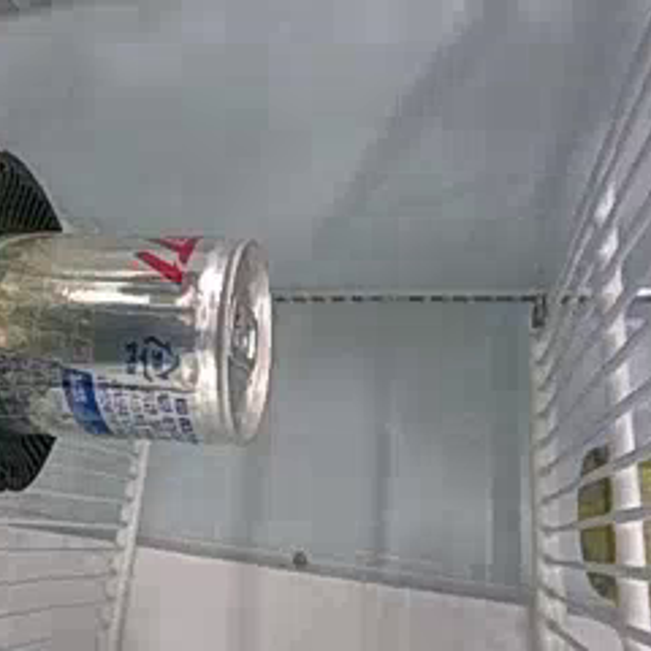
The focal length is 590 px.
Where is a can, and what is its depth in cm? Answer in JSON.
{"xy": [93, 334], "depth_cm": 13.1}
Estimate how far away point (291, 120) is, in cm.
25.2
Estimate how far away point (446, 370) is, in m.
0.422
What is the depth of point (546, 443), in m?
0.350
